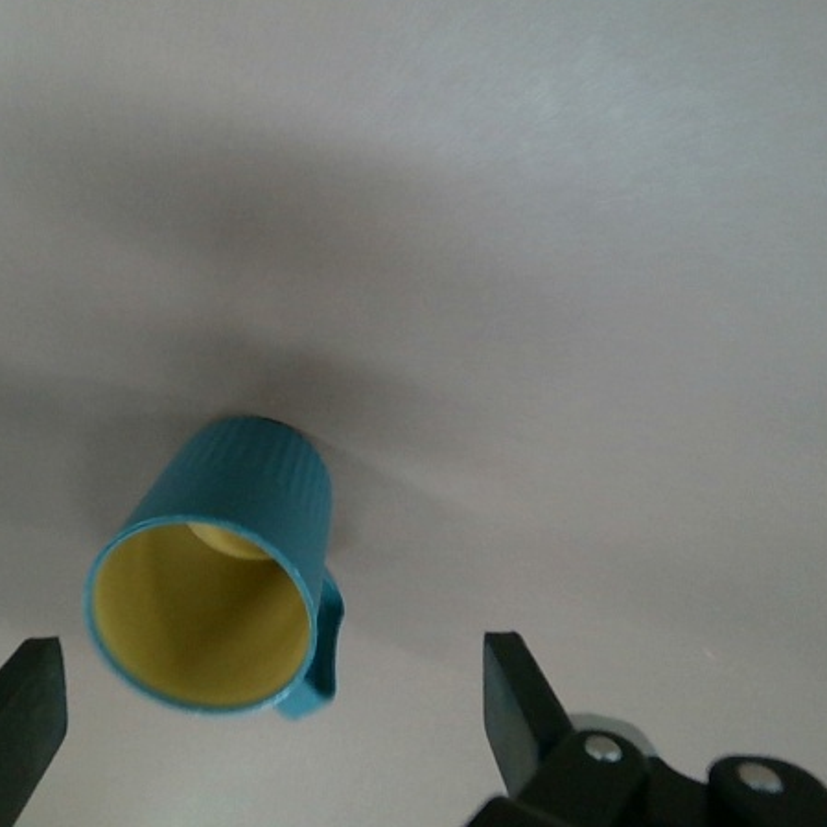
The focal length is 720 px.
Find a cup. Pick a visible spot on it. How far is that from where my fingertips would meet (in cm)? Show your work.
Where the fingertips would meet: pixel (274, 647), depth ~ 16.4 cm
Cup: pixel (212, 597), depth ~ 30.0 cm
Forward = object depth - fingertip depth = 30.0 - 16.4 = 13.6 cm
Right of the fingertips ~ -3.5 cm
Down from the fingertips ~ 2.9 cm
Total distance = sqrt(forward**2 + right**2 + down**2) = sqrt(13.6**2 + (-3.5)**2 + 2.9**2) = 14.3 cm
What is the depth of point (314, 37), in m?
0.26
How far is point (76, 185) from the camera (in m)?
0.28
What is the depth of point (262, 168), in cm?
27.5
